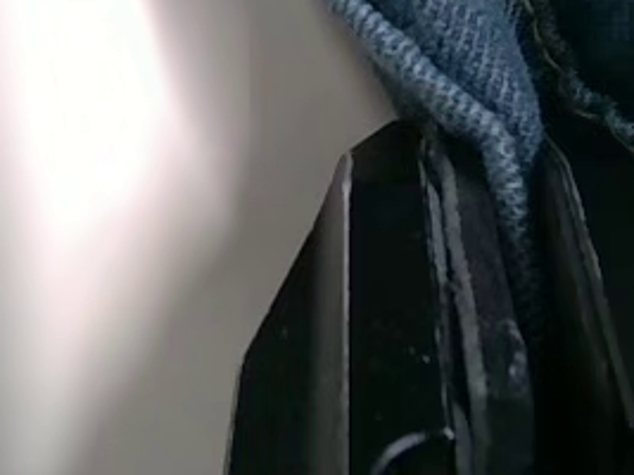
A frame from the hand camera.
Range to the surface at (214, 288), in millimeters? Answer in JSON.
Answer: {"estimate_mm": 93}
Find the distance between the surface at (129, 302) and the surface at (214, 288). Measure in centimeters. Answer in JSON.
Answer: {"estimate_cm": 0.8}
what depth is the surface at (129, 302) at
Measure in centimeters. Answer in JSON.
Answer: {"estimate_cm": 9.2}
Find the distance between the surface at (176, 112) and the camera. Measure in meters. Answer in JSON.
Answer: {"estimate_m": 0.093}
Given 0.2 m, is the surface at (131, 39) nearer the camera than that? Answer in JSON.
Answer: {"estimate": true}
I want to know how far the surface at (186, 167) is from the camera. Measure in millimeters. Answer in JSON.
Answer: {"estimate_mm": 93}
